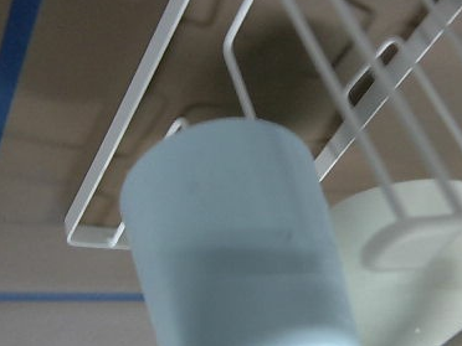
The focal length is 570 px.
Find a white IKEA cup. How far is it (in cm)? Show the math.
Position in the image: (225, 211)
Opposite edges: (145, 301), (335, 247)
Apparent size = sqrt((335 - 145)^2 + (301 - 247)^2) = 198 px
Real size ≈ 6.0 cm
Distance = focal length * real size / apparent size = 570 * 6.0 / 198 = 17.3 cm
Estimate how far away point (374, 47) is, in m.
0.299
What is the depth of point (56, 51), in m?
0.244
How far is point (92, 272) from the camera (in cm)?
36.6
